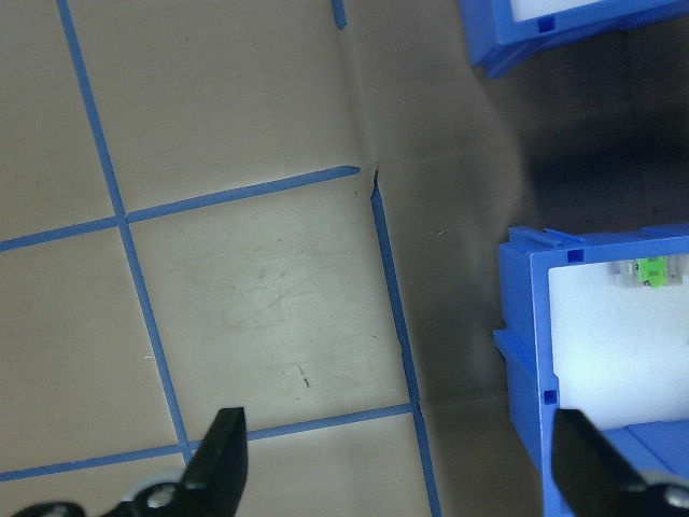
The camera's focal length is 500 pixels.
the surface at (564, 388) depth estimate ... 46.2 cm
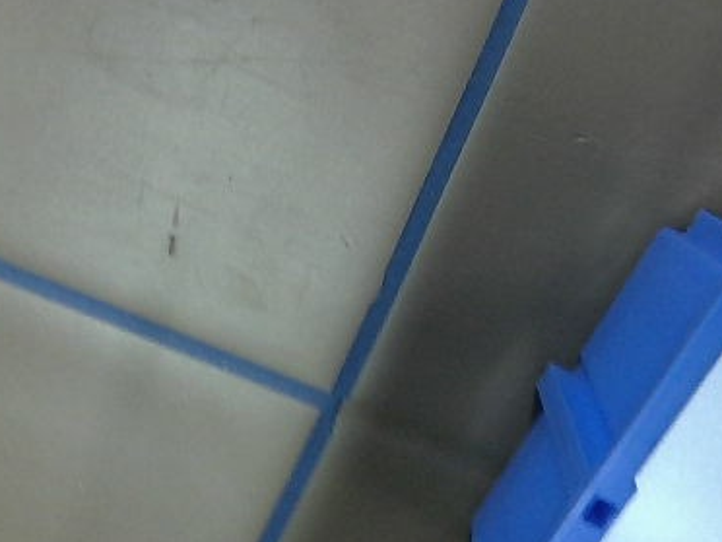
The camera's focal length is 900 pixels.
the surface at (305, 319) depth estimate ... 43.0 cm
